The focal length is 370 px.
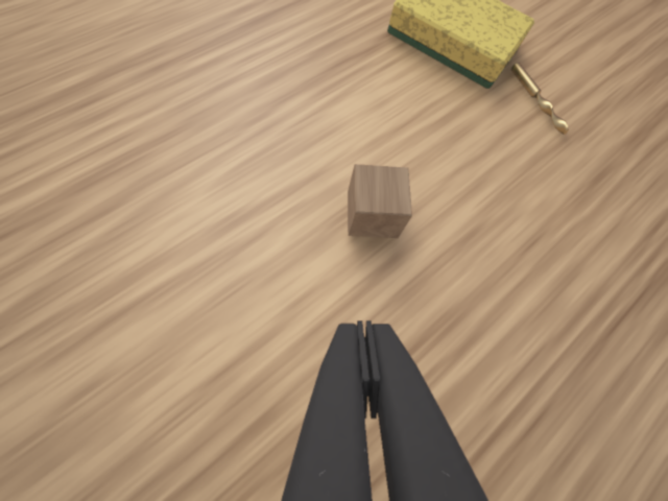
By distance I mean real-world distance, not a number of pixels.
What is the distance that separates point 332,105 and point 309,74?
0.111 feet

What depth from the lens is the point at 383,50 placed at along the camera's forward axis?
11.80 inches

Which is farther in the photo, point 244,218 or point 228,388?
point 244,218

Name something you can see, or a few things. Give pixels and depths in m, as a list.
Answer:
- sponge (462, 33): 0.278 m
- block (378, 201): 0.208 m

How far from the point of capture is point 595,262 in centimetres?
24.5

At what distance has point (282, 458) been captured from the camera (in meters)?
0.18

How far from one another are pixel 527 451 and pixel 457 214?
0.465 feet

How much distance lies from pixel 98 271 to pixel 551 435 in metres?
0.27

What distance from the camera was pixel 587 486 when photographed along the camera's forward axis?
7.61 inches

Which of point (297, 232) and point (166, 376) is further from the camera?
point (297, 232)

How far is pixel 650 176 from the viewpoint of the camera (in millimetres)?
277

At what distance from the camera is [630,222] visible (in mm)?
260

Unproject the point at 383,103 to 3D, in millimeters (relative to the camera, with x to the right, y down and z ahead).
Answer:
(37, -110, 278)

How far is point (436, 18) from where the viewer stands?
282 mm

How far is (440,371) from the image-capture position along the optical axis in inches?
8.19

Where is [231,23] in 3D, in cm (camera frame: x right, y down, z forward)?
(-8.1, -18.0, 29.4)

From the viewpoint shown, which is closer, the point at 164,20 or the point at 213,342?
the point at 213,342

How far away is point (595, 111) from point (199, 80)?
0.31m
